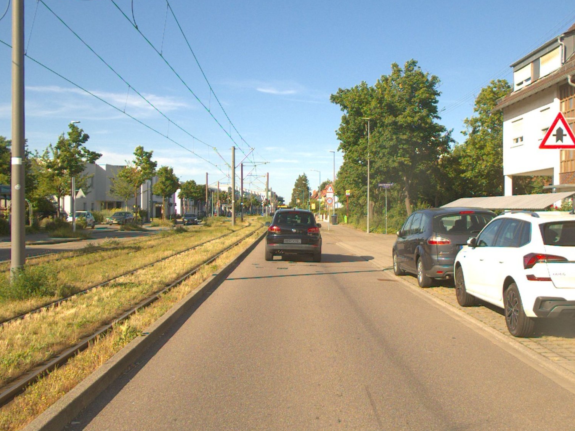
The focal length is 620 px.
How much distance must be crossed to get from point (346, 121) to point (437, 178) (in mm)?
8828

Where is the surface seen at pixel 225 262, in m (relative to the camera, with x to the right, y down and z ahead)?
(-1.84, 1.33, 18.28)

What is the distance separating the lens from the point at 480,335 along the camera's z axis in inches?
312

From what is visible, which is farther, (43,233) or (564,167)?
(43,233)

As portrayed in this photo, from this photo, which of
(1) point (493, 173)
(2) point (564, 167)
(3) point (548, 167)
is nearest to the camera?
(2) point (564, 167)

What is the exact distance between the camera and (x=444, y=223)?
516 inches

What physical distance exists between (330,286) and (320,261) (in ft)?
21.3

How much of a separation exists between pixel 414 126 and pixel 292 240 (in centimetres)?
2977

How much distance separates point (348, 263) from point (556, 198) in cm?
671

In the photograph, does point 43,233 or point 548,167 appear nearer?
point 548,167

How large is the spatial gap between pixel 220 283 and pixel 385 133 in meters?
34.5

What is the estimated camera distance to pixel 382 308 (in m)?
10.1

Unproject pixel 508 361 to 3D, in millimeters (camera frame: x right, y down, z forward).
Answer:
(2357, 1484, 6526)

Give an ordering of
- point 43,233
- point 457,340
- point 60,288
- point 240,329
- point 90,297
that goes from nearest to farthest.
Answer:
point 457,340 → point 240,329 → point 90,297 → point 60,288 → point 43,233

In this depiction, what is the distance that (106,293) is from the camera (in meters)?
11.5

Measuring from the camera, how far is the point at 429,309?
1015 centimetres

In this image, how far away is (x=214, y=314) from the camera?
9.20 metres

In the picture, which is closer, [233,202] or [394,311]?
[394,311]

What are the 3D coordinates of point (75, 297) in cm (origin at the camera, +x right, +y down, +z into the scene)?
(-368, 136, 1081)

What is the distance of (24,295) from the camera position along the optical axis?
10748 millimetres

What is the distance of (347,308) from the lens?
33.6ft

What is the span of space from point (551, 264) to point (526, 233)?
693mm

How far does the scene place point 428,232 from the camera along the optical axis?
1280cm
